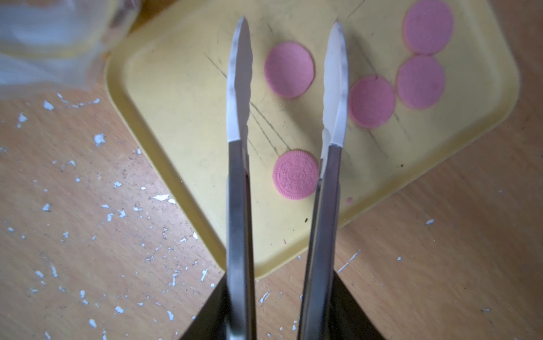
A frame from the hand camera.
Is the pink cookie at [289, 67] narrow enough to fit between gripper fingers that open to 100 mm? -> Yep.
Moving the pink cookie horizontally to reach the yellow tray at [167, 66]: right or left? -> Left.
